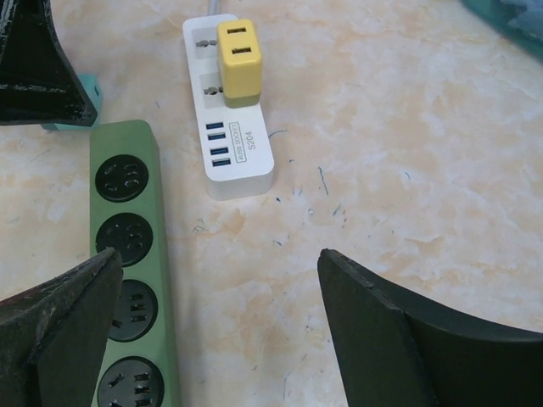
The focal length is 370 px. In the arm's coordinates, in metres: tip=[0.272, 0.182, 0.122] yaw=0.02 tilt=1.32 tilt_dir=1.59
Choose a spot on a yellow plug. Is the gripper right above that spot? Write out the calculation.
Yellow plug: at (238, 46)
Spot straight below the gripper: (229, 307)
Offset right in the picture ≈ 0.009 m
Offset up in the picture ≈ 0.151 m
Picture right, in the arm's axes = (cos(yaw), sin(yaw)) = (cos(0.02), sin(0.02)) = (1.000, 0.020)
Picture up, in the arm's axes = (-sin(yaw), cos(yaw)) = (-0.020, 1.000)
Move = offset right × picture right + offset up × picture up = 0.009 × (1.000, 0.020) + 0.151 × (-0.020, 1.000) = (0.006, 0.151) m
Goal = tip + move = (0.272, 0.182) + (0.006, 0.151) = (0.278, 0.333) m
Distance to move = √(0.006² + 0.151²) = 0.151 m
Lined up (within 0.02 m)? 0.151 ≥ 0.02, so no
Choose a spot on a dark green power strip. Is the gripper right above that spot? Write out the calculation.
Dark green power strip: at (138, 383)
Spot straight below the gripper: (229, 307)
Offset right in the picture ≈ -0.049 m
Offset up in the picture ≈ -0.046 m
Picture right, in the arm's axes = (cos(yaw), sin(yaw)) = (cos(0.02), sin(0.02)) = (1.000, 0.020)
Picture up, in the arm's axes = (-sin(yaw), cos(yaw)) = (-0.020, 1.000)
Move = offset right × picture right + offset up × picture up = -0.049 × (1.000, 0.020) + (-0.046) × (-0.020, 1.000) = (-0.048, -0.047) m
Goal = tip + move = (0.272, 0.182) + (-0.048, -0.047) = (0.224, 0.135) m
Distance to move = √((-0.048)² + (-0.047)²) = 0.067 m
Lined up (within 0.02 m)? 0.067 ≥ 0.02, so no
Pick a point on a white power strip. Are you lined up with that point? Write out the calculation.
White power strip: at (238, 160)
Spot straight below the gripper: (229, 307)
Offset right in the picture ≈ 0.008 m
Offset up in the picture ≈ 0.094 m
Picture right, in the arm's axes = (cos(yaw), sin(yaw)) = (cos(0.02), sin(0.02)) = (1.000, 0.020)
Picture up, in the arm's axes = (-sin(yaw), cos(yaw)) = (-0.020, 1.000)
Move = offset right × picture right + offset up × picture up = 0.008 × (1.000, 0.020) + 0.094 × (-0.020, 1.000) = (0.006, 0.094) m
Goal = tip + move = (0.272, 0.182) + (0.006, 0.094) = (0.278, 0.276) m
Distance to move = √(0.006² + 0.094²) = 0.094 m
Lined up (within 0.02 m)? 0.094 ≥ 0.02, so no
